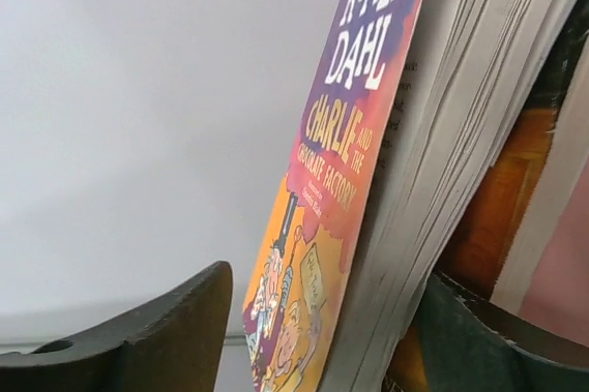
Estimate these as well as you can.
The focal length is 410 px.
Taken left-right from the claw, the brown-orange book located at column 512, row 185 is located 5.7 cm right.
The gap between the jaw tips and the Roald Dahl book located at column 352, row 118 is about 5.5 cm.
